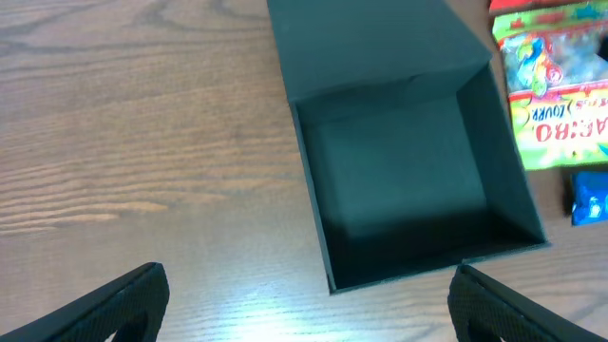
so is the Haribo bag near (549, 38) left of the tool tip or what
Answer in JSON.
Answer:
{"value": false}
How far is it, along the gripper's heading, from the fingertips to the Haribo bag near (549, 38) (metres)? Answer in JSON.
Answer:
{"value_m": 0.319}
